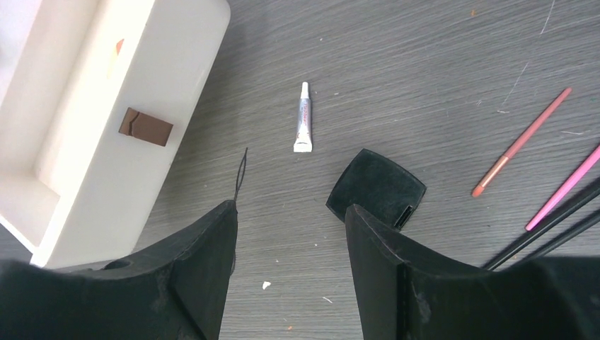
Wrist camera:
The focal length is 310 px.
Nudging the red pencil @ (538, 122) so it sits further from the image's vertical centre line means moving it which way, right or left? right
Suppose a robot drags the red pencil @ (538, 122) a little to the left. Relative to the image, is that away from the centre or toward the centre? toward the centre
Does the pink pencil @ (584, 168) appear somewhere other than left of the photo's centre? yes
